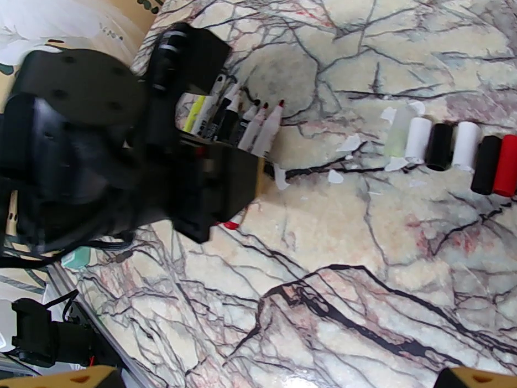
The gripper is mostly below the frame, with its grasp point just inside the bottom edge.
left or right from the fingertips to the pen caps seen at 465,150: right
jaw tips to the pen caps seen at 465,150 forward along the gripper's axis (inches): 6.0
